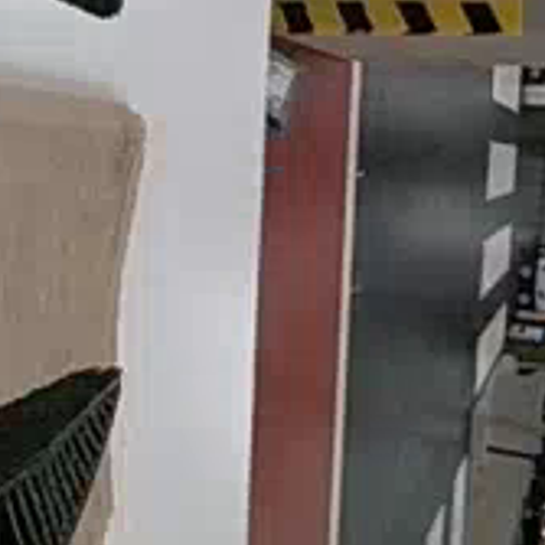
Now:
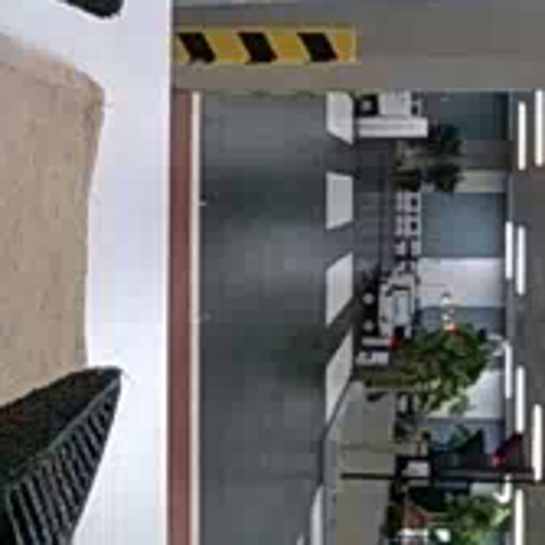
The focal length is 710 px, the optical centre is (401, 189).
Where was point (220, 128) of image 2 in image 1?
[381, 97]
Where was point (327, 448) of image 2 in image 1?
[475, 420]
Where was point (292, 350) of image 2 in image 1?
[443, 318]
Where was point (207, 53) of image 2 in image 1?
[365, 23]
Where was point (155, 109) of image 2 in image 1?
[242, 130]
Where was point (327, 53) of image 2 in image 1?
[491, 25]
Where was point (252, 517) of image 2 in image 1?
[394, 484]
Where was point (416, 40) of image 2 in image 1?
out of view
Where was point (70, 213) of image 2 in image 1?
[89, 298]
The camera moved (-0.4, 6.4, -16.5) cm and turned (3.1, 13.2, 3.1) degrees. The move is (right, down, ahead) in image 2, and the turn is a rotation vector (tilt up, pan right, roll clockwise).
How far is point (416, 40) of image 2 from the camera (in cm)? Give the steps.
In image 1: out of view, so can't triangulate
Estimated depth ~ 211.6 cm
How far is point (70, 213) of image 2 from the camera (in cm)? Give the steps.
In image 1: (89, 298)
Lens distortion: small
With the camera's turn undone = (89, 298) rotated by (-3.1, -13.2, -3.1) degrees = (-129, 381)
Parallax in x = -129 - 70 = -199 px
Pixels from centre = -129 - 401 = -530 px
Depth = (focal length * move right - pixels from centre * move ahead) / parallax = (710 * (-0.4) - (-530) * (-16.5)) / (-199) = (-284 - 8745) / (-199) = -9029 / (-199) = 45.4 cm
